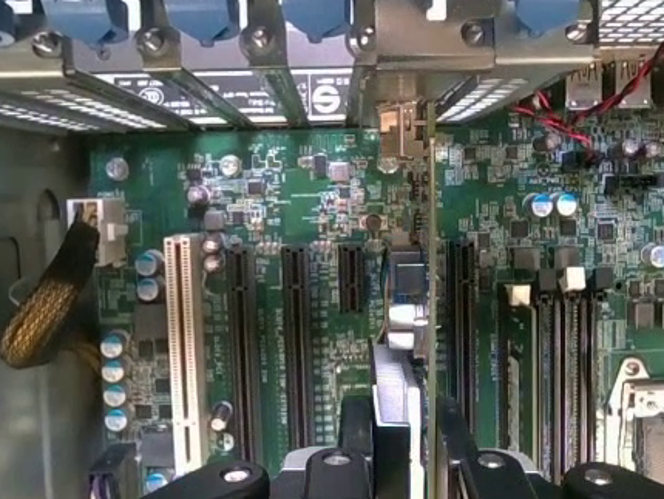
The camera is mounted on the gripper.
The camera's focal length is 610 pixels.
<question>What's the distance to the blue plastic retention clips at 193,0 from the camera position in inches? Round it. Reply in plain English.</question>
<answer>The picture puts the blue plastic retention clips at 193,0 at a depth of 4 inches.</answer>
<question>What depth would a depth sensor at the camera report for pixel 2,121 in inches? Round it. Reply in plain English.</question>
<answer>From the lens, pixel 2,121 is about 7 inches away.</answer>
<question>In this picture, how far from the camera is pixel 525,376 in inches? Round it. Reply in plain English.</question>
<answer>The camera sees pixel 525,376 at a depth of 9 inches.</answer>
<question>So is pixel 209,322 further from the camera than 7 inches, would you say?</question>
<answer>Yes</answer>
<question>How far off is pixel 229,224 from whoever took this picture in inches? Round it. Reply in plain English.</question>
<answer>Pixel 229,224 appears at a camera distance of 9 inches.</answer>
<question>Guess how far pixel 632,444 is from the lens. (Unit: inches) Round it. Reply in plain English.</question>
<answer>The estimated depth of pixel 632,444 from the camera is 9 inches.</answer>
